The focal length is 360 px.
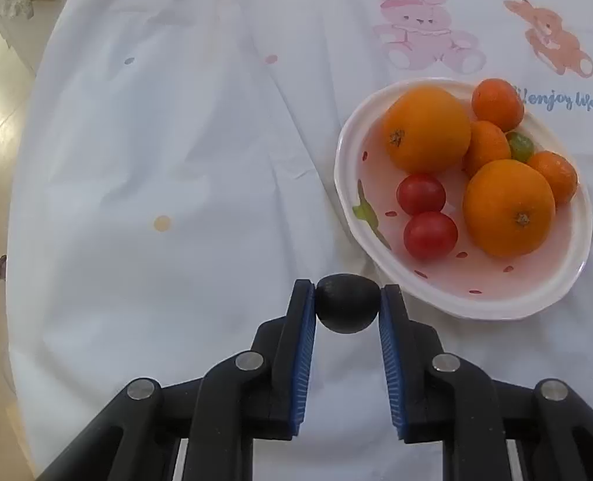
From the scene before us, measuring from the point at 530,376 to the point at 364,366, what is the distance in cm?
11.1

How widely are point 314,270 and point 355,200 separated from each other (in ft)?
0.164

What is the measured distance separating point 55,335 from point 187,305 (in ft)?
0.322

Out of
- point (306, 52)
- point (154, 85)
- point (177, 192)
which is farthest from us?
point (306, 52)

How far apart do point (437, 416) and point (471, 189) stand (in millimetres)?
172

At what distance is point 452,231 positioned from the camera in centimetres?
20.2

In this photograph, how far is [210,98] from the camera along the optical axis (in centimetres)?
24.7

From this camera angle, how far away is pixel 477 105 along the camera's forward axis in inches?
9.16

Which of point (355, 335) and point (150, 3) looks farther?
point (150, 3)

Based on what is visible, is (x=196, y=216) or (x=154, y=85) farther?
(x=154, y=85)

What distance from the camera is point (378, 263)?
19.3cm

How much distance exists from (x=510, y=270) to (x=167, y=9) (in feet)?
1.263

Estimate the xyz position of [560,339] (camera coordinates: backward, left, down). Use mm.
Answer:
(-188, -174, 73)

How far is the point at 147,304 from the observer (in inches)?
7.58

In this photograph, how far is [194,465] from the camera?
54 millimetres

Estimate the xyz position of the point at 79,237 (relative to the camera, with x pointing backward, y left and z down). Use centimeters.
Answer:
(-20.3, 14.2, 0.1)

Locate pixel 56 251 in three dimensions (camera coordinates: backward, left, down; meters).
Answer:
(-0.203, 0.162, 0.012)

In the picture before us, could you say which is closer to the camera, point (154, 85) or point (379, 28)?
point (154, 85)

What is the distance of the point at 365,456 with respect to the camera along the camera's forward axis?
167 millimetres

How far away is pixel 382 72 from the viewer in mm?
280

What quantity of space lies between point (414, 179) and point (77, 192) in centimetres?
23.1

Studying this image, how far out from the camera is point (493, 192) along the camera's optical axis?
18.8 centimetres

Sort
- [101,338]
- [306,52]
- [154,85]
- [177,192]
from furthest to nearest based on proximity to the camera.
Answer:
[306,52]
[154,85]
[177,192]
[101,338]
